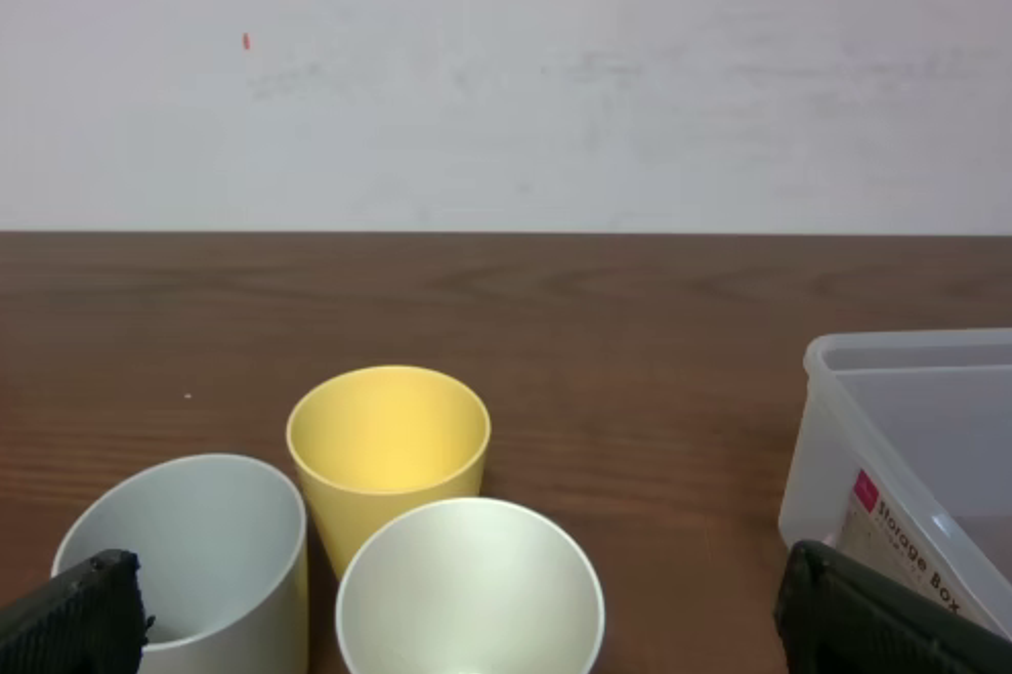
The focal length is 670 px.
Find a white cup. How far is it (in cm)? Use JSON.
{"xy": [472, 611], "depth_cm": 23.6}
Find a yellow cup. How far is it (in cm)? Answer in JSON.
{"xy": [390, 427], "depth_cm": 29.5}
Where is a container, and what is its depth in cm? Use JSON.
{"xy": [945, 457], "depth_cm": 29.9}
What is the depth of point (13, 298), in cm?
52.2
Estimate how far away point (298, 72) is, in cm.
53.6
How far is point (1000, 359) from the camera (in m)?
0.279
